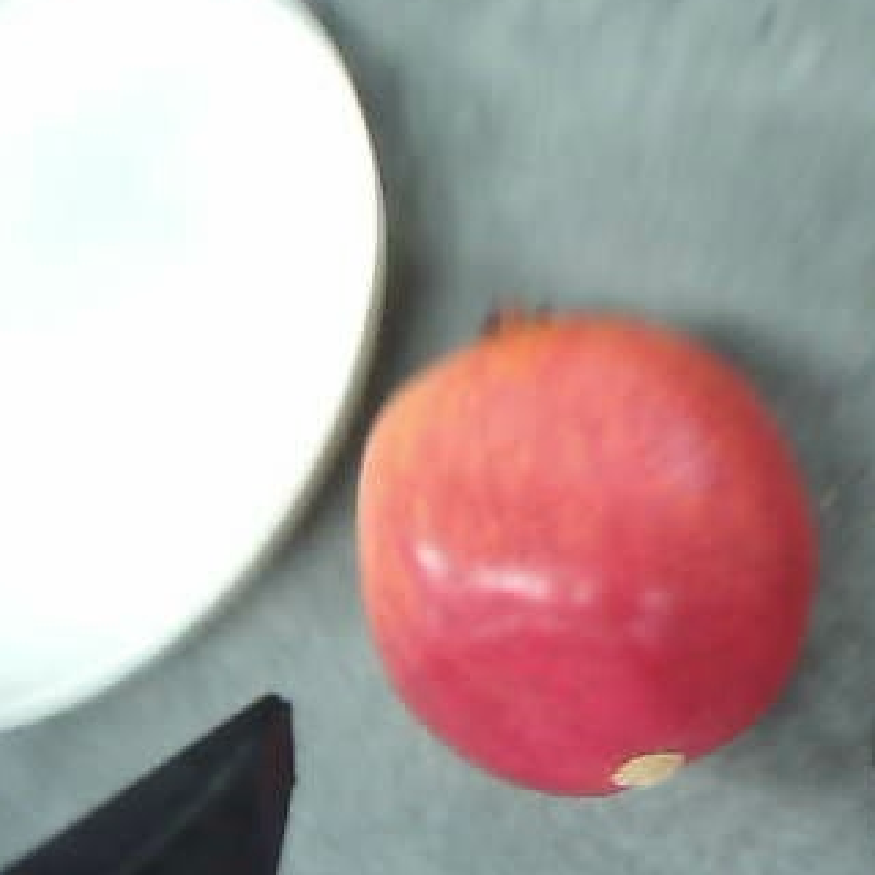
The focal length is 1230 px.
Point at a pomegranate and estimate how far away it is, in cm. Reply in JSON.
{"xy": [586, 529], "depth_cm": 17.6}
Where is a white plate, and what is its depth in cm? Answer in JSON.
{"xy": [45, 318], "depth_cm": 32.6}
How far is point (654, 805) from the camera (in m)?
0.232
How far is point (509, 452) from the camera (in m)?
0.182
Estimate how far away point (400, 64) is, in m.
0.306
